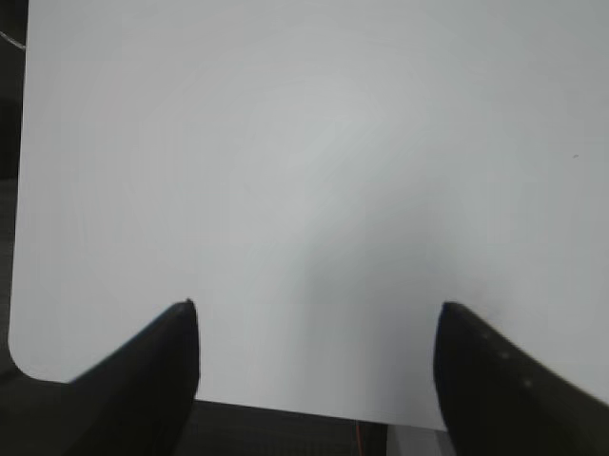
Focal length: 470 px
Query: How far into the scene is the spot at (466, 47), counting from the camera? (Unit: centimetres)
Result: The spot at (466, 47) sits about 32.6 centimetres away.
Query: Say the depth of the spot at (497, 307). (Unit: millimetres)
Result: It's 326 millimetres away.
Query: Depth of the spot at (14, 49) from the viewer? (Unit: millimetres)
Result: The depth is 1145 millimetres.
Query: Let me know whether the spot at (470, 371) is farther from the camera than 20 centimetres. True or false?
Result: false
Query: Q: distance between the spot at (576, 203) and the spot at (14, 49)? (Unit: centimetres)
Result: Roughly 128.0 centimetres.
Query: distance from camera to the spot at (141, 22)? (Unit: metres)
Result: Around 0.354 metres.
